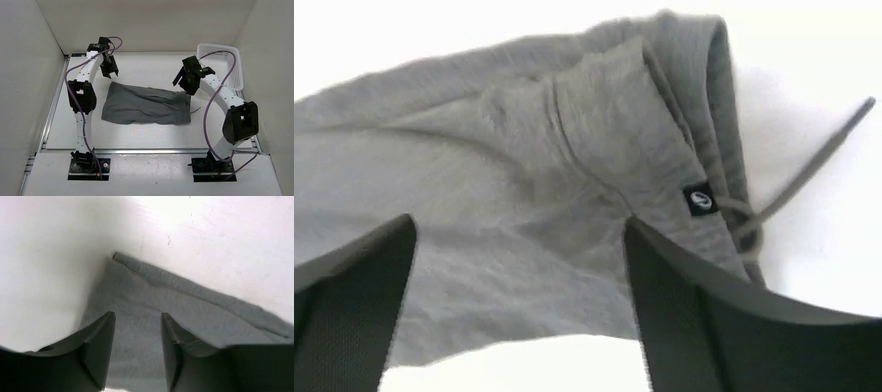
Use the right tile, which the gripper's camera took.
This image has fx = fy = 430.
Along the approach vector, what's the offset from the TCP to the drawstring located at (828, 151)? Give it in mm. Something like 73 mm.
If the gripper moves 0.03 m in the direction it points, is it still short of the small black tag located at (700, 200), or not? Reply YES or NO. YES
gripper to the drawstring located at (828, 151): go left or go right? Right.
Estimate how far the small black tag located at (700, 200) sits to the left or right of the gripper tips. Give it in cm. 8.7 cm right, more or less.
